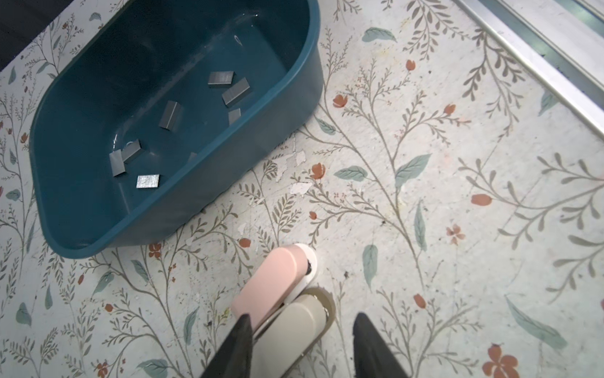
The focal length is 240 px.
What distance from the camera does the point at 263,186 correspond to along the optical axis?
0.667 ft

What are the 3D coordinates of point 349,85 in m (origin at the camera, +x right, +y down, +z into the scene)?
(0.038, -0.079, 0.197)

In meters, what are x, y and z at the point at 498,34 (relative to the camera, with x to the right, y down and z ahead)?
(0.138, -0.102, 0.171)

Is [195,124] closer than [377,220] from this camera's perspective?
No

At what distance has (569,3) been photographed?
0.162 m

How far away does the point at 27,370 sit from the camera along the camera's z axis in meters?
0.242

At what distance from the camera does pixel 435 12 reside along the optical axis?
18.8cm

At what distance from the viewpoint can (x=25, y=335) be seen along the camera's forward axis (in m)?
0.253

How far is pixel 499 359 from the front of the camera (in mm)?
135

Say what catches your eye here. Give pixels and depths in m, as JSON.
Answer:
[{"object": "floral tabletop", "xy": [442, 197], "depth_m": 0.160}, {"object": "cream stapler", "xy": [294, 330], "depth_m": 0.133}, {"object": "blue tray", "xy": [314, 51], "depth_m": 0.141}]

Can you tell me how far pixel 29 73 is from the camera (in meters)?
0.364

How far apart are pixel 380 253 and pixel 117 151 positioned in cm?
27.2

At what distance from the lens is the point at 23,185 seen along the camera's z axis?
311 mm

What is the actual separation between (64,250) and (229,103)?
0.520 feet

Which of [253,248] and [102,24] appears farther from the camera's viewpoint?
[102,24]

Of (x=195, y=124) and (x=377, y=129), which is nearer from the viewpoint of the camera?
(x=377, y=129)

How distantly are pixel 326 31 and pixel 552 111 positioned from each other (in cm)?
17.2

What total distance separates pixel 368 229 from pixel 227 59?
0.201 m
